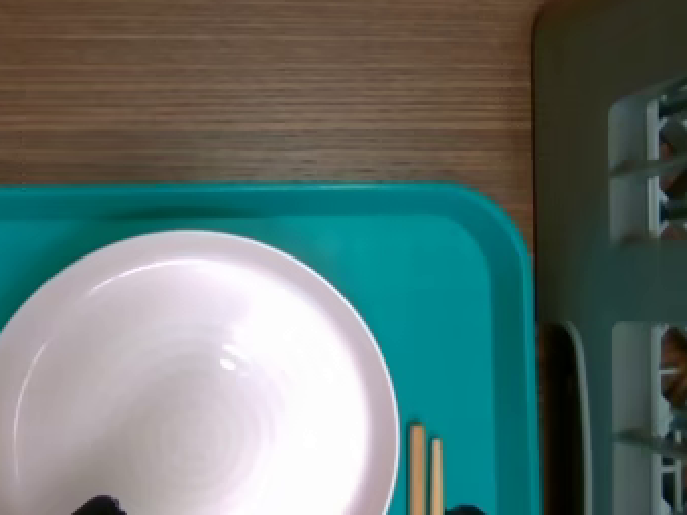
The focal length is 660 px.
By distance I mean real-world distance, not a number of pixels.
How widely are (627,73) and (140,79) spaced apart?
0.695 ft

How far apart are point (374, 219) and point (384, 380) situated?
0.08 m

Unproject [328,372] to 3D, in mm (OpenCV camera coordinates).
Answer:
(-7, 54, 304)

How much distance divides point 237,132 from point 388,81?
0.263 feet

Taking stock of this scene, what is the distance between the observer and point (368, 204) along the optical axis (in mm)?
317

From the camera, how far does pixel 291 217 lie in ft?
1.03

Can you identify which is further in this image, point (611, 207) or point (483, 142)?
point (483, 142)

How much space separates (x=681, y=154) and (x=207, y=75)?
203 mm

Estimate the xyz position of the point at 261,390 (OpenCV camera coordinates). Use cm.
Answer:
(-3.8, 6.2, 29.8)

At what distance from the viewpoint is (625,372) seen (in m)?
0.29

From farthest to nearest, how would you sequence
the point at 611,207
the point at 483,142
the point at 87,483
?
the point at 483,142
the point at 611,207
the point at 87,483

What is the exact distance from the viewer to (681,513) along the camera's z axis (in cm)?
27.4

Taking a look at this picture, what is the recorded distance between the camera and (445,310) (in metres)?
0.33

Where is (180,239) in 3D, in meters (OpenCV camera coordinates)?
(-0.071, -0.008, 0.281)

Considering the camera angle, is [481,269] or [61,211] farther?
[481,269]

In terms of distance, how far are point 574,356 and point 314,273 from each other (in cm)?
12.9

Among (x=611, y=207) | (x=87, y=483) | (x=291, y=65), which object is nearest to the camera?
(x=87, y=483)

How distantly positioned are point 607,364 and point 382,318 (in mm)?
101

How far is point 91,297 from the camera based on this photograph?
10.84 inches

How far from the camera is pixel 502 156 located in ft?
1.13

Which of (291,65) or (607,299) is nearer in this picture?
(607,299)

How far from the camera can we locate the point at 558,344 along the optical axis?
32.9 cm

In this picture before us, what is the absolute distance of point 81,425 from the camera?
27.7 centimetres
